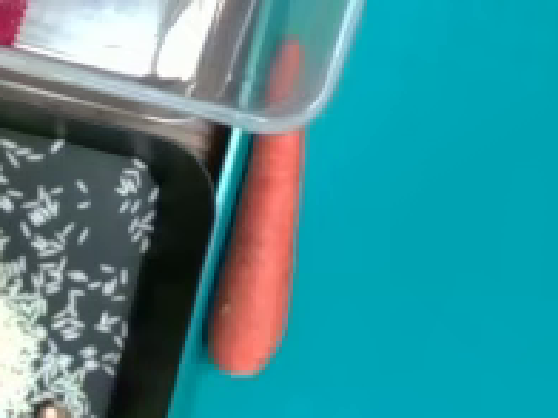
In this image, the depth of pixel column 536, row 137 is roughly 419 millimeters.
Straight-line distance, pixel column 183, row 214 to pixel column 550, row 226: 177 millimeters.
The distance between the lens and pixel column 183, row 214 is 353 millimeters.
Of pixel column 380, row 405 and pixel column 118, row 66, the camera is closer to pixel column 118, row 66.
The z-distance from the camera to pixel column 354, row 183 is 388 millimeters.
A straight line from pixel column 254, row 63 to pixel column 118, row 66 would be 51 millimeters long.
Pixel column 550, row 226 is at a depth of 429 millimeters.
